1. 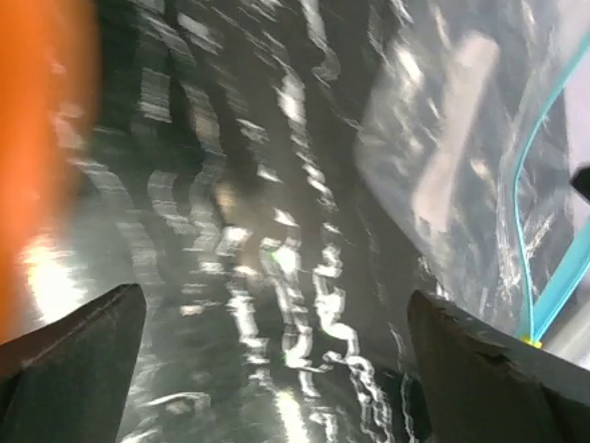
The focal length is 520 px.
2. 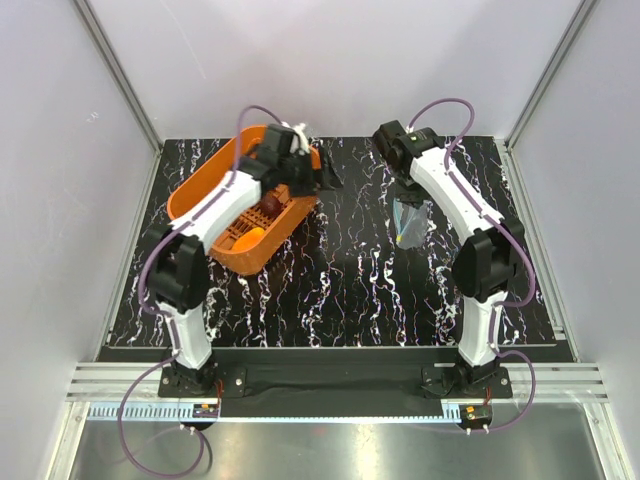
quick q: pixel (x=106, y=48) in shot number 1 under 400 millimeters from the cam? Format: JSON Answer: {"answer": true}
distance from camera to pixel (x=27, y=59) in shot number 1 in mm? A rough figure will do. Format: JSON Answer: {"answer_mm": 252}
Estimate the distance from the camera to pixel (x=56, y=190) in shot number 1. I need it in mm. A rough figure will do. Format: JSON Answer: {"answer_mm": 267}
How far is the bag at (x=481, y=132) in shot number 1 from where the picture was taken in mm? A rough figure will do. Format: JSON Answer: {"answer_mm": 500}
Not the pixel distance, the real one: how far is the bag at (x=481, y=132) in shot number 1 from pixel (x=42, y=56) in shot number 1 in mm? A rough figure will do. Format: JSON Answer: {"answer_mm": 390}
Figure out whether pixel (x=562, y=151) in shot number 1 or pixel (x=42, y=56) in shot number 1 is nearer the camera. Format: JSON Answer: {"answer": "pixel (x=42, y=56) in shot number 1"}
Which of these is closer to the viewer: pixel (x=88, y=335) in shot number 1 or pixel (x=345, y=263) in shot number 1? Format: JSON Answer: {"answer": "pixel (x=88, y=335) in shot number 1"}
